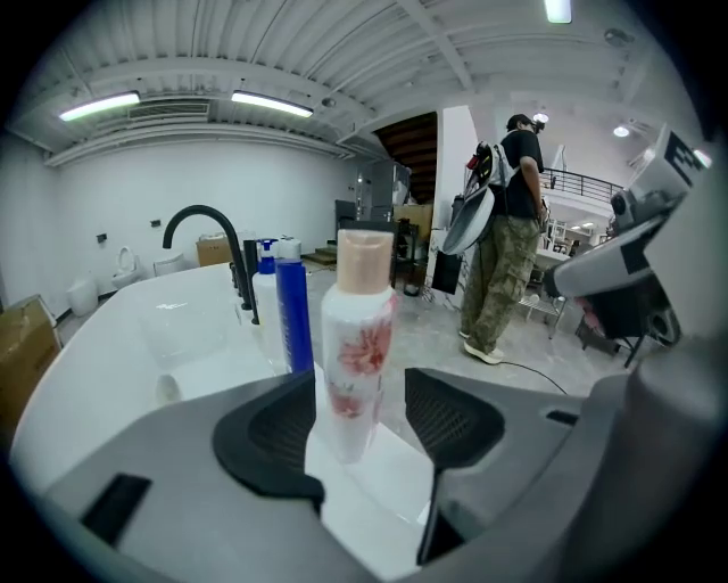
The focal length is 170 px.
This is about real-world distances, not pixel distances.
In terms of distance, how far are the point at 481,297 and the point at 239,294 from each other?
54.65 inches

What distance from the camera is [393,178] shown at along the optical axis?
269.1 centimetres

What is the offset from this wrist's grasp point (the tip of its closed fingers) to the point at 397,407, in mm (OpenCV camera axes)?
(160, 520, 624)

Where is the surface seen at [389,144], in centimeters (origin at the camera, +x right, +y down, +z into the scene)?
(56.3, -310.7, 299.1)

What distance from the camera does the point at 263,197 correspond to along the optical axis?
290.1cm

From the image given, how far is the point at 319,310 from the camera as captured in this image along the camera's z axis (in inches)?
64.37

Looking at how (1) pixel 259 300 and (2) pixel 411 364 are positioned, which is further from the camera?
(2) pixel 411 364

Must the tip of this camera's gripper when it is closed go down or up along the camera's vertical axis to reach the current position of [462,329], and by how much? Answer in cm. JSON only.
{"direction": "down", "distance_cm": 27.4}

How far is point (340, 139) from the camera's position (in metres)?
2.926

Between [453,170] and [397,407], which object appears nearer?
[397,407]

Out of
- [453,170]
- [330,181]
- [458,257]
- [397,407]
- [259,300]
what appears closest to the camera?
[259,300]

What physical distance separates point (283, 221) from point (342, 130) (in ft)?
7.500

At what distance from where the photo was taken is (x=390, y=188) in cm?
277.4

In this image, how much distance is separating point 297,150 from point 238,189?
156.3 cm

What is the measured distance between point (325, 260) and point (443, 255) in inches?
90.84

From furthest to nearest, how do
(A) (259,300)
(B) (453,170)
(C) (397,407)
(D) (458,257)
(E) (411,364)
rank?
(B) (453,170) → (D) (458,257) → (E) (411,364) → (C) (397,407) → (A) (259,300)

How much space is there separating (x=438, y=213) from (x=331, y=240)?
2894 millimetres

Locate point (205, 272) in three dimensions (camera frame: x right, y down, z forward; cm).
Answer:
(-95.1, -10.2, 81.7)

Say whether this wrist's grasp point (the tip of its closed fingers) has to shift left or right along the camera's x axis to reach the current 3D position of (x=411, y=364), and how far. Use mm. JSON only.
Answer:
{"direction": "right", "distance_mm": 294}

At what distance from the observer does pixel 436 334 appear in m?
1.321

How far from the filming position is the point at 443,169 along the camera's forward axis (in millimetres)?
2075

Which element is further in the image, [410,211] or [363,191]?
[363,191]

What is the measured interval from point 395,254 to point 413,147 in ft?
9.094

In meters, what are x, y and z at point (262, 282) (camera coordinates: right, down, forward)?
(-0.154, -0.010, 0.240)

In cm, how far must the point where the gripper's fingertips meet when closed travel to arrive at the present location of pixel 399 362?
102.7

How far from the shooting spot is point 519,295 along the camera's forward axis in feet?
2.551

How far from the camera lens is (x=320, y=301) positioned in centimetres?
181.4
